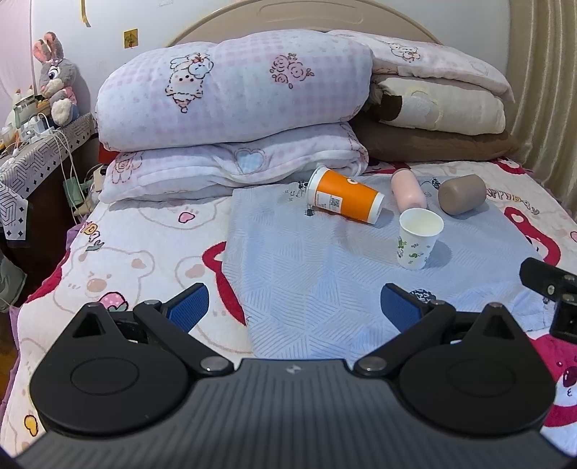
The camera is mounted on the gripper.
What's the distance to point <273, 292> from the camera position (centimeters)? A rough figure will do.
38 cm.
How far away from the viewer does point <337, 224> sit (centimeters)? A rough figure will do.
50 cm.
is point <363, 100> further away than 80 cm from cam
No.
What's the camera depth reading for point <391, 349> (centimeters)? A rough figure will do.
7 cm.
